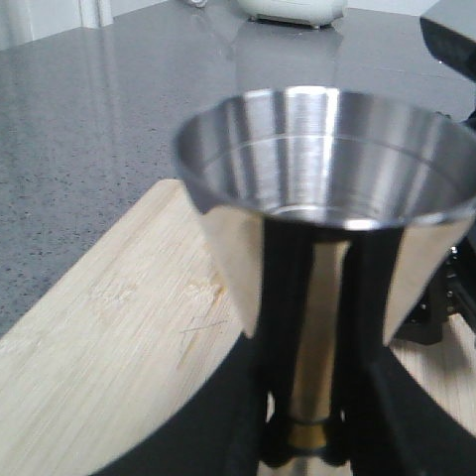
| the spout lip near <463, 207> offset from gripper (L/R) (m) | right by 0.02 |
